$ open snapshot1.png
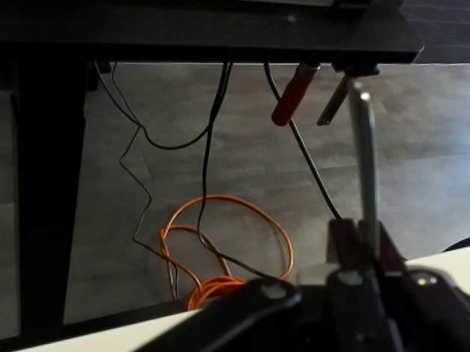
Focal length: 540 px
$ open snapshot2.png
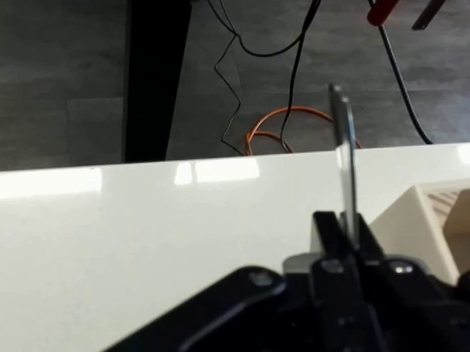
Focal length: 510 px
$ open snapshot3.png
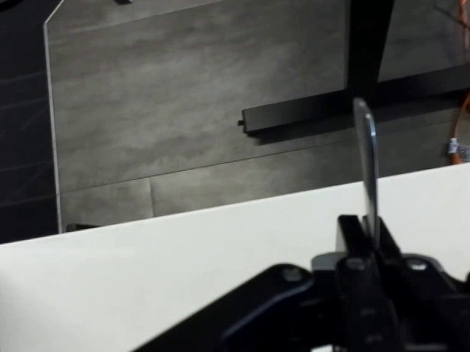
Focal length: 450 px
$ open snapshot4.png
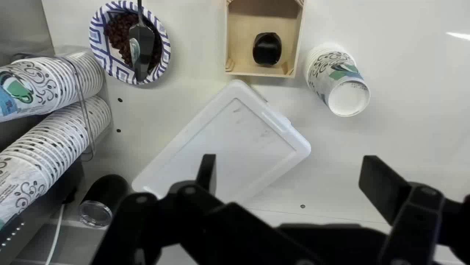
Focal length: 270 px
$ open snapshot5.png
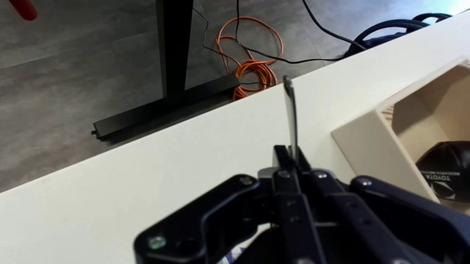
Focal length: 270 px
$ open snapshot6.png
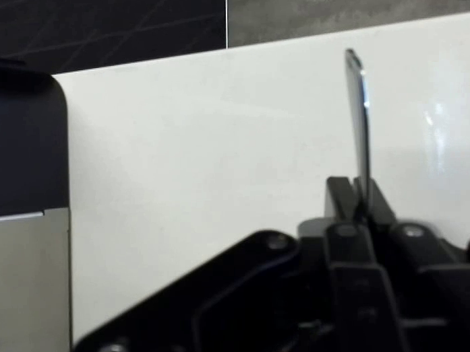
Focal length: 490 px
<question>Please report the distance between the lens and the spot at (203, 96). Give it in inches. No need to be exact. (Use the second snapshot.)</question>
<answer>52 inches.</answer>
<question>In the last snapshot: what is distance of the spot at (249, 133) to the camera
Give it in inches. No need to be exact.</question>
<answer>9 inches.</answer>
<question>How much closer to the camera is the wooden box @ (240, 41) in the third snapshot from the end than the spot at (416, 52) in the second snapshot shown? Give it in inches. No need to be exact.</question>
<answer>43 inches.</answer>
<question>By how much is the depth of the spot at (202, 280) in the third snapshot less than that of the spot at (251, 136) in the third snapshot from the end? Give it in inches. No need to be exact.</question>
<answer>7 inches.</answer>
